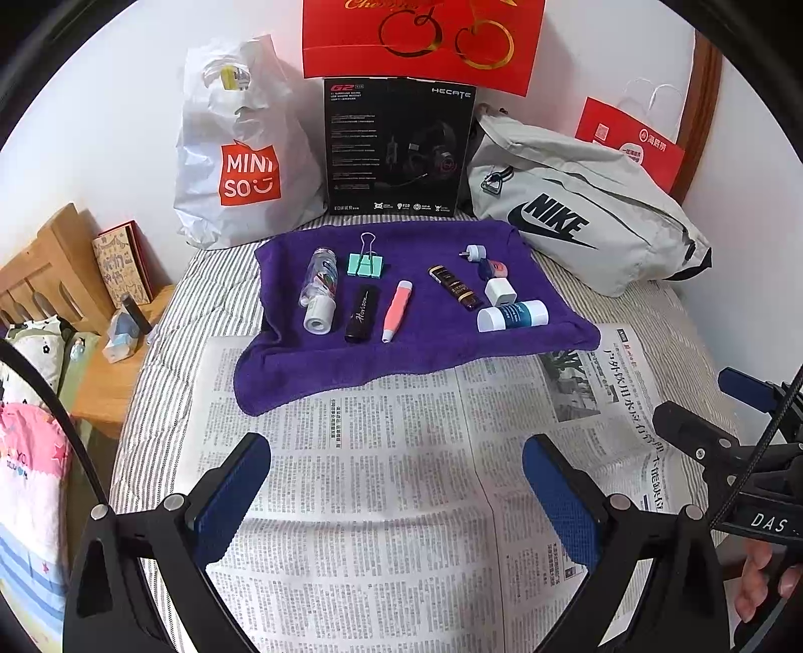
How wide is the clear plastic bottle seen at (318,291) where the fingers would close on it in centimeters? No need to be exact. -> Approximately 4cm.
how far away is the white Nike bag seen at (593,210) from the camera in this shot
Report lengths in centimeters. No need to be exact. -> Roughly 34cm.
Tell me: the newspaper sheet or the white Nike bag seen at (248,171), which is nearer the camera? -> The newspaper sheet.
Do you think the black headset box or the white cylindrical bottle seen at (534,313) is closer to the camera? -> I'd say the white cylindrical bottle.
